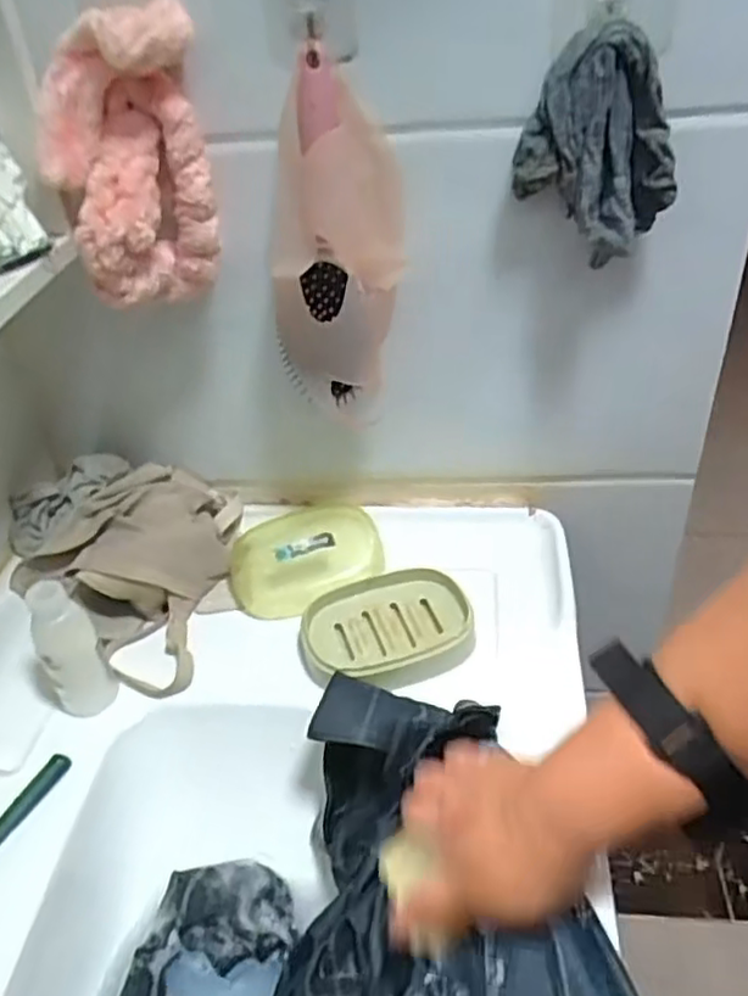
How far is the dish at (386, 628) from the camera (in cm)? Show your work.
Opposite edges: (302, 660), (471, 606)
Real size ≈ 14.0 cm
Apparent size = √((471 - 302)² + (660 - 606)²) = 177 px
Focal length ≈ 770 px
Distance = focal length · real size / apparent size = 770 · 14.0 / 177 = 60.9 cm
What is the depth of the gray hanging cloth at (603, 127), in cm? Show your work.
Opposite edges: (600, 16), (600, 268)
Real size ≈ 16.0 cm
Apparent size = 268 - 16 = 252 px
Distance = focal length · real size / apparent size = 770 · 16.0 / 252 = 48.9 cm
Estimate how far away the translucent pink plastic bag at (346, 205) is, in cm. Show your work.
Opposite edges: (318, 38), (318, 401)
Real size ≈ 25.6 cm
Apparent size = 401 - 38 = 363 px
Distance = focal length · real size / apparent size = 770 · 25.6 / 363 = 54.3 cm
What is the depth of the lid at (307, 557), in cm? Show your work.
Opposite edges: (232, 594), (375, 523)
Real size ≈ 13.9 cm
Apparent size = √((375 - 232)² + (594 - 523)²) = 160 px
Distance = focal length · real size / apparent size = 770 · 13.9 / 160 = 66.9 cm
